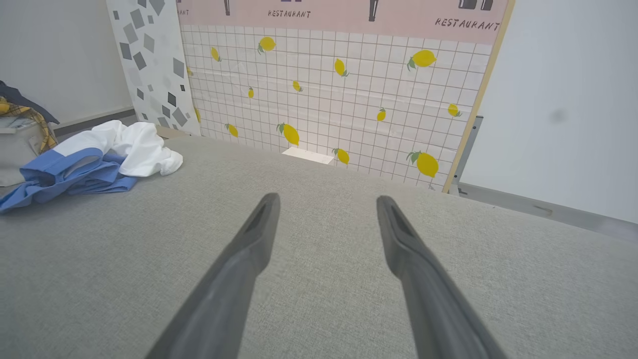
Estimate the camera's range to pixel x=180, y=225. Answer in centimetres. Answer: 33.9 cm
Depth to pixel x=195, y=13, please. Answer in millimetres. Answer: 1030 mm
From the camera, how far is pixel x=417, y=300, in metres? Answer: 0.068 m
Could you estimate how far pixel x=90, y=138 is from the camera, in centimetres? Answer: 39.8 cm
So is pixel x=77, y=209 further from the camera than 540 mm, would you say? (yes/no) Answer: no
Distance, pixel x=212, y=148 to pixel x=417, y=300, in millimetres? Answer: 584 mm
